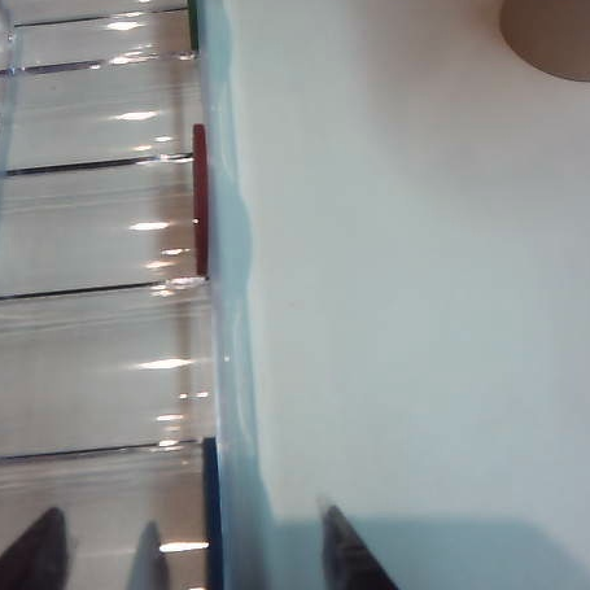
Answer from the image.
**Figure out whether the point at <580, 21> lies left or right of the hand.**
Right

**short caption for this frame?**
Clear slotted rack on a white surface

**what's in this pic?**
A close view of a clear plastic rack with dividers and thin colored pieces standing in some of its slots, on a pale surface with a brownish round object in the upper right corner and dark gripper tips at the bottom.

